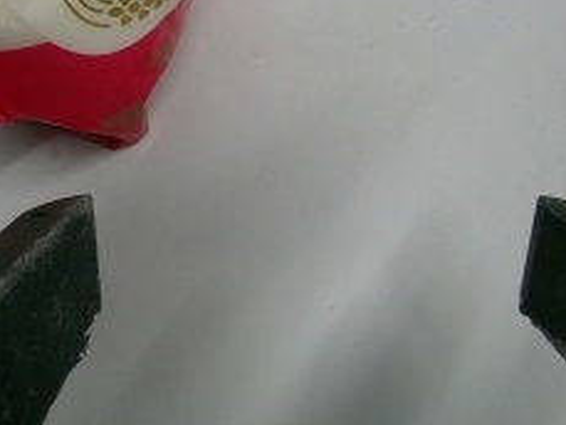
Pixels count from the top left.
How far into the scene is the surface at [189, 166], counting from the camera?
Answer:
about 14.5 centimeters
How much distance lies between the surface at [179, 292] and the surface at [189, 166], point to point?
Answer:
about 3.6 centimeters
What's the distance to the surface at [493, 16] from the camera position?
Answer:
about 19.6 centimeters
